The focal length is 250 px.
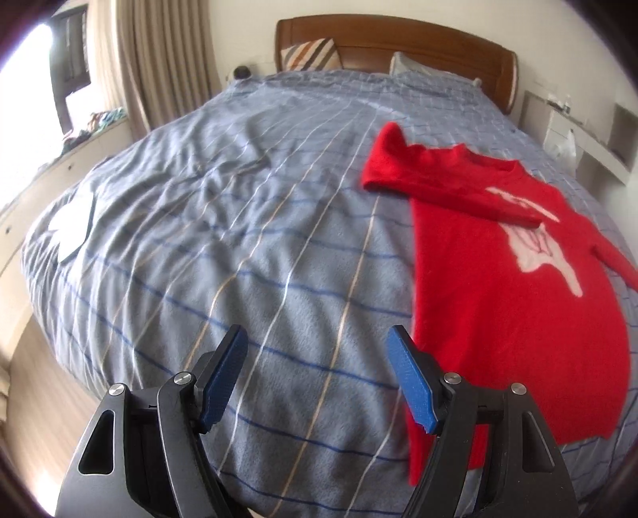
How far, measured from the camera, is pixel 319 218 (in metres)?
0.23

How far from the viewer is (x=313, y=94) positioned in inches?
30.92

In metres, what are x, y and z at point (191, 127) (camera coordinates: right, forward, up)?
(-0.331, 0.520, 0.365)

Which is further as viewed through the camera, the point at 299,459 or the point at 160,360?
the point at 160,360

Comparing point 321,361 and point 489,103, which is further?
point 489,103

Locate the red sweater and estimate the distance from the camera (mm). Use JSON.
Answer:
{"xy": [510, 303], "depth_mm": 152}

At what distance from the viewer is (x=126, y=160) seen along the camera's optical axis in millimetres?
423

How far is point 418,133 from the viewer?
454mm

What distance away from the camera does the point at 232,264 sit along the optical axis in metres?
0.20

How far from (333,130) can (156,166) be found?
1.161 ft

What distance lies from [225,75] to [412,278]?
247.8cm

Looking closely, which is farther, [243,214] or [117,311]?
[243,214]

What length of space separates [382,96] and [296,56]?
38.02 inches

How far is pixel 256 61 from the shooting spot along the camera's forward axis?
150.7 centimetres

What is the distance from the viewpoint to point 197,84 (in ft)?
5.09

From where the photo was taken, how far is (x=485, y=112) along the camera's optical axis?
2.647 feet

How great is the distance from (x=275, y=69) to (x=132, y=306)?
2.09 meters

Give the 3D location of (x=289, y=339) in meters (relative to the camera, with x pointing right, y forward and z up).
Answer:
(-0.017, 0.158, -0.050)
